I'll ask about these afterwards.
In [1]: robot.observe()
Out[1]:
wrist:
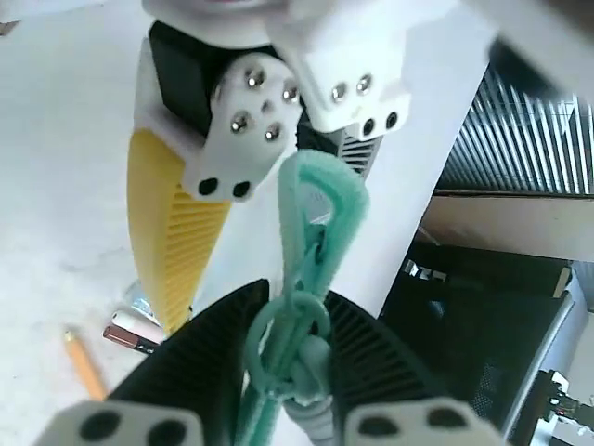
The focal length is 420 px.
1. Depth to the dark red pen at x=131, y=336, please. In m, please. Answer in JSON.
{"answer_m": 0.330}
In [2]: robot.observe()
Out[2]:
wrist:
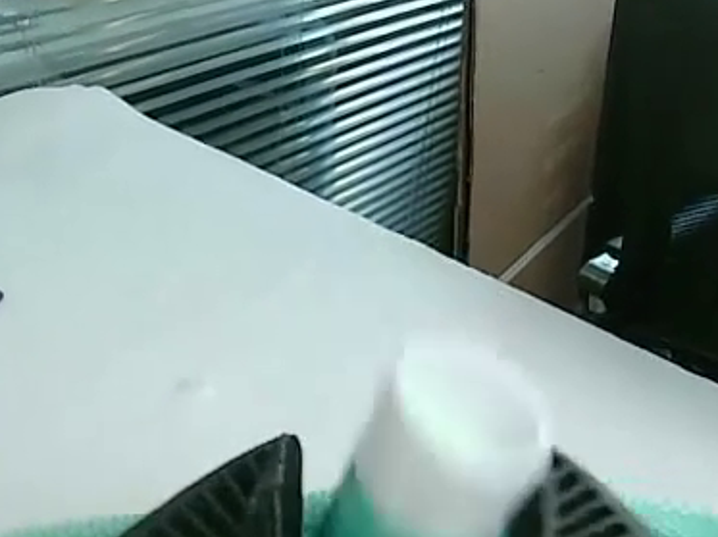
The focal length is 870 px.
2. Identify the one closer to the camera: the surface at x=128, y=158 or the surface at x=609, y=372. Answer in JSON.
{"answer": "surface at x=609, y=372"}
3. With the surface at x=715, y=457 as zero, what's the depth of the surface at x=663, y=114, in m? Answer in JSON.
{"answer_m": 0.148}
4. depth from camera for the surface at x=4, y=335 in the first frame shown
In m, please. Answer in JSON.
{"answer_m": 0.272}
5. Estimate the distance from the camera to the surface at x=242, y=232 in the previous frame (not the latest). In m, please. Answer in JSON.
{"answer_m": 0.389}
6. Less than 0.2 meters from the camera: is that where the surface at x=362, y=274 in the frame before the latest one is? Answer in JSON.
{"answer": false}
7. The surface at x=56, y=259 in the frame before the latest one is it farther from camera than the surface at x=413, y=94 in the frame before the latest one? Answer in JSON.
{"answer": false}
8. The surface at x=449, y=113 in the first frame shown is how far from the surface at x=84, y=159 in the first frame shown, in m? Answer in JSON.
{"answer_m": 0.490}
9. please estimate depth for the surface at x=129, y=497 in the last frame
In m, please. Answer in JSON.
{"answer_m": 0.391}
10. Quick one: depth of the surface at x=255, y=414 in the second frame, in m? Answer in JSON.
{"answer_m": 0.442}
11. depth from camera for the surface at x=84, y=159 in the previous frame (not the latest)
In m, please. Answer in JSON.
{"answer_m": 0.281}
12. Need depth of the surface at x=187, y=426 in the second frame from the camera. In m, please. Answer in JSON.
{"answer_m": 0.432}
